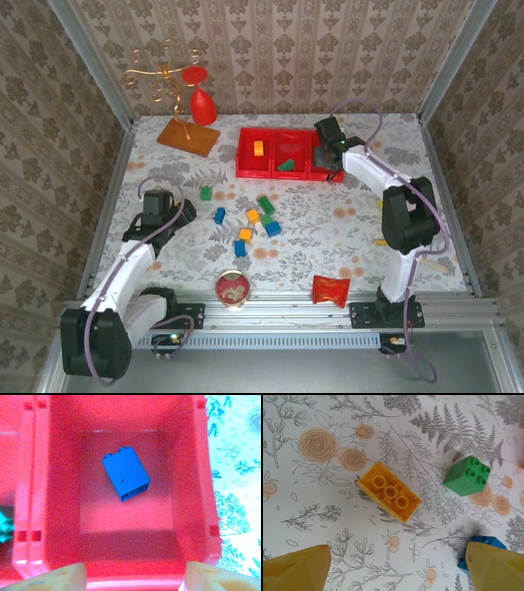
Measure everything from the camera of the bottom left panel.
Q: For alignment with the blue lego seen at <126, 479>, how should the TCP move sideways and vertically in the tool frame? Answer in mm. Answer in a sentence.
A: Pointing the fingers straight at the blue lego seen at <126, 479> calls for a shift of 8 mm left and 24 mm up.
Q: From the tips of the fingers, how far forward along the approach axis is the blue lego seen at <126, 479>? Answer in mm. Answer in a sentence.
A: Depth-wise, along the approach, the blue lego seen at <126, 479> lies in front of the fingers by 85 mm.
